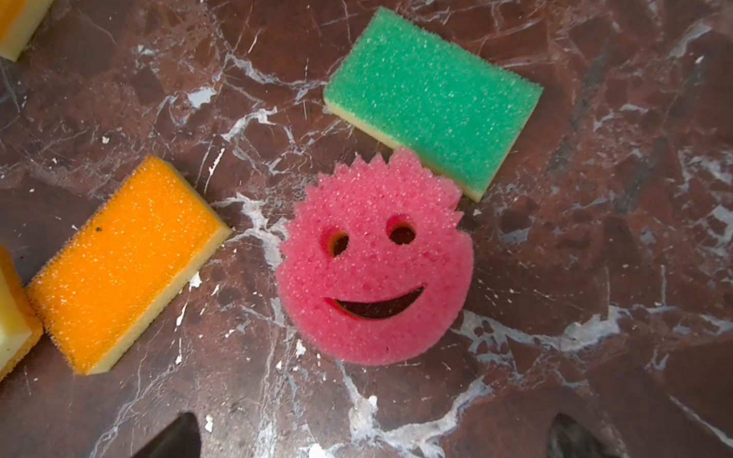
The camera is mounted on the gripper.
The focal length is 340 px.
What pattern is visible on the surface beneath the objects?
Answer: Pale, irregular marble-like veins
What's the depth of the pink smiley at pixel (371, 262) in this frame?
Answer: 0.18 m
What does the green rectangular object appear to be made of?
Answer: Foam with an abrasive layer
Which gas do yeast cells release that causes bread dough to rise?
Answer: Yeast cells release carbon dioxide, which causes the dough to rise.
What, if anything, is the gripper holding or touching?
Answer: The gripper does not appear to be holding or touching anything.
For the spot at (379, 324) and the spot at (243, 434), which is farther from the camera?
Answer: The spot at (243, 434)
